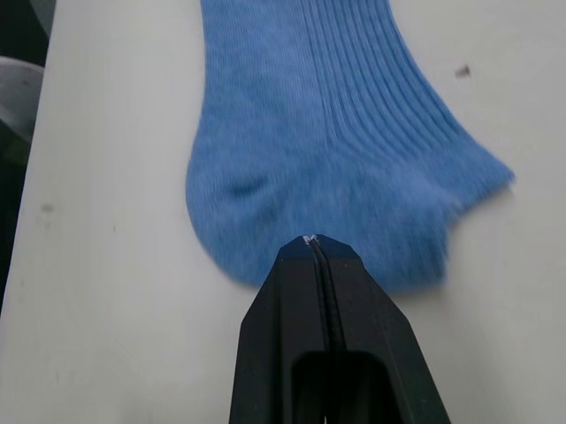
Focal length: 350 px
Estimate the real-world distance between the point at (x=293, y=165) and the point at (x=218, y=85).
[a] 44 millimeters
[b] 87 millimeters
[a] 44 millimeters
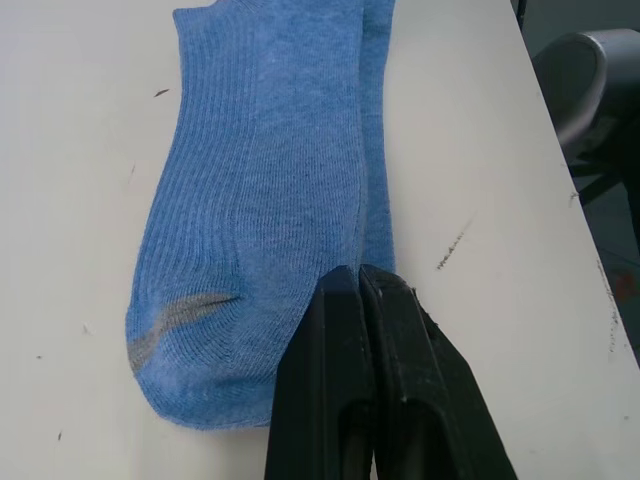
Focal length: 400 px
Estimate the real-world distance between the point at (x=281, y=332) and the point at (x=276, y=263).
20 millimeters
